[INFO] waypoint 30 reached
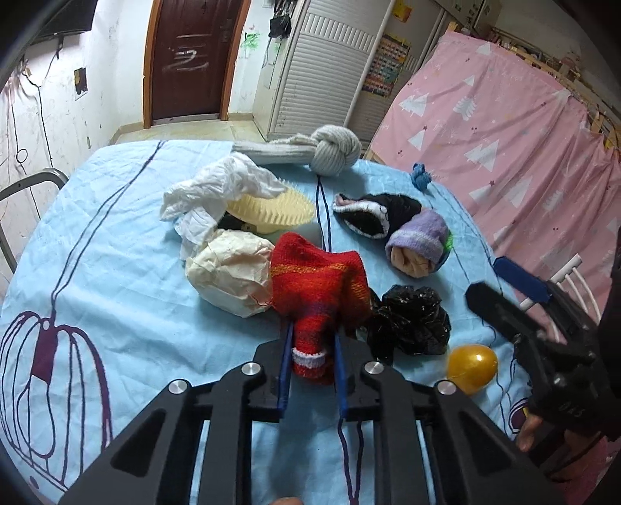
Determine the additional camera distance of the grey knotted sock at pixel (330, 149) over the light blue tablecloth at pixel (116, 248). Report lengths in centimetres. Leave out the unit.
9.5

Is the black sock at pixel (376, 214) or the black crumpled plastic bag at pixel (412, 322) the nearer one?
black crumpled plastic bag

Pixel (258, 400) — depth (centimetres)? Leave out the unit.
6.6

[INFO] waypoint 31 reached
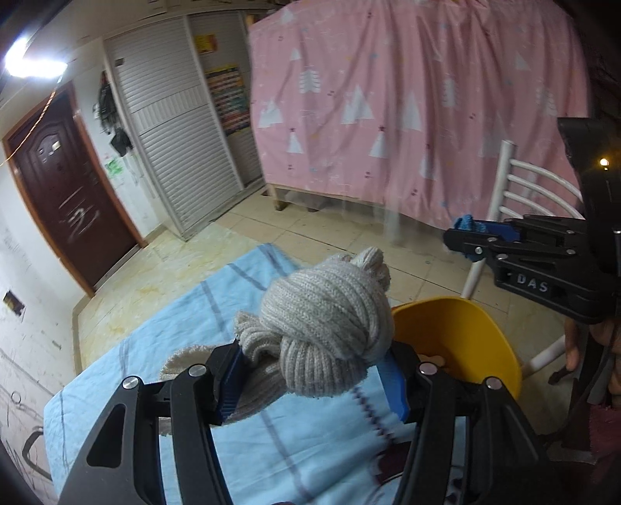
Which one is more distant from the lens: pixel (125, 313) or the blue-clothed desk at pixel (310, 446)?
pixel (125, 313)

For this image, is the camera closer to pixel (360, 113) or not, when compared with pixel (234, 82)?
Yes

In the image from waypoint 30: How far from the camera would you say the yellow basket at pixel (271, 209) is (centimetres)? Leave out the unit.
15.2

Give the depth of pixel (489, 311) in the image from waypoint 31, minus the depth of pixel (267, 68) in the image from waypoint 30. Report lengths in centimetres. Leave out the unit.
-61.9

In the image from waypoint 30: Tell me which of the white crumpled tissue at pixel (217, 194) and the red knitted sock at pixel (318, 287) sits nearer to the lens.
red knitted sock

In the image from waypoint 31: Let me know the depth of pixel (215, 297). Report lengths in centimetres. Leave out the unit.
28.1

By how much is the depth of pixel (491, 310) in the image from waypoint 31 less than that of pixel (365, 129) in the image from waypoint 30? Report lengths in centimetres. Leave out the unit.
122.9

